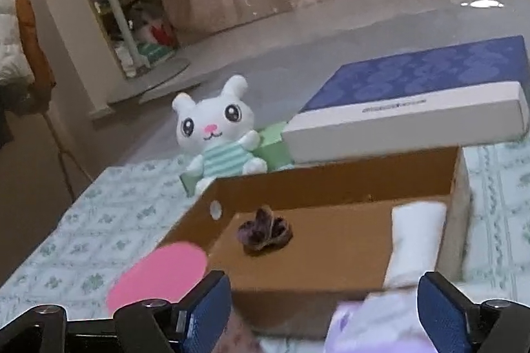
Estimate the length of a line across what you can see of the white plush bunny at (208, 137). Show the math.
Real size ≈ 11.7 cm
Opposite edges: (181, 145), (253, 124)
Size in pixels = √((253 - 181)² + (145 - 124)²) = 75 px
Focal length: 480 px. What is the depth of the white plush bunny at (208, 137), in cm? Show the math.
Distance = focal length × real size / size in pixels = 480 × 11.7 / 75 = 74.9 cm
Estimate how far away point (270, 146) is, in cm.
75.8
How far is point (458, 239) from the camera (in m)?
0.435
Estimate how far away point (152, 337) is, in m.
0.086
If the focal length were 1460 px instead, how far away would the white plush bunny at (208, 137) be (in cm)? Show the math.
Distance = focal length × real size / size in pixels = 1460 × 11.7 / 75 = 227.8 cm
